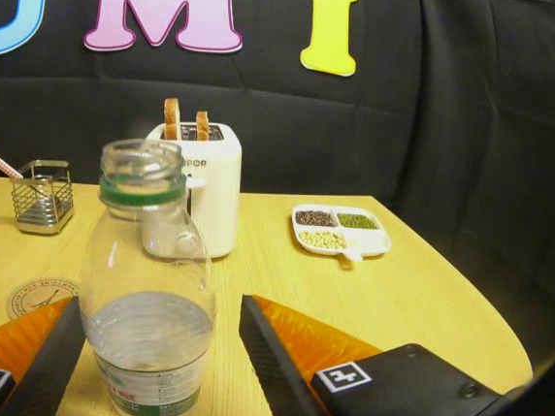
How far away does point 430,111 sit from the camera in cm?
78.8

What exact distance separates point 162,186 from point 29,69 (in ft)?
2.234

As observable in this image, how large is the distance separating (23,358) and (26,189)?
39.5cm

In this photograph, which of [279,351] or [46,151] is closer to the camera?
[279,351]

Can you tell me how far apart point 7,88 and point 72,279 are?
560 millimetres

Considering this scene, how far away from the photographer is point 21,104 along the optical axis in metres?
0.492

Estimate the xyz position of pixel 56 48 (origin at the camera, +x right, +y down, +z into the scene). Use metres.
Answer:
(-0.437, -0.390, 0.464)

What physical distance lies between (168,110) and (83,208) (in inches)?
10.45

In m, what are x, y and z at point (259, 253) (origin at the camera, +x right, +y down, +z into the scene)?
(-0.023, 0.073, 0.443)

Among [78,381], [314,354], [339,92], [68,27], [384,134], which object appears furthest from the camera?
[384,134]

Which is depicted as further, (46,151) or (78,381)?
(46,151)

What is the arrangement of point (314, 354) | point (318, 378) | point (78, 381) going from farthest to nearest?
point (78, 381)
point (314, 354)
point (318, 378)

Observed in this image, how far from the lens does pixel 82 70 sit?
50.6cm

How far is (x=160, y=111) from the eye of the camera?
0.598m

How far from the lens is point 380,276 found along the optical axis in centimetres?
42.2

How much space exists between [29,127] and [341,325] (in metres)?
0.734

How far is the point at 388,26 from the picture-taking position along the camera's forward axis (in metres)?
0.686

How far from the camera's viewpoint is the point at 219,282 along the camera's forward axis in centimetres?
37.0

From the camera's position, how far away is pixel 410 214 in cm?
89.9

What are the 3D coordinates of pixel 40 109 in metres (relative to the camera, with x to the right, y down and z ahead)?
(-0.499, -0.244, 0.512)

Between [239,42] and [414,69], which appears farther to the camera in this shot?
[414,69]

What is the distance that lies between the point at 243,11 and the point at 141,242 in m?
0.673

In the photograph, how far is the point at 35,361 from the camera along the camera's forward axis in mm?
74
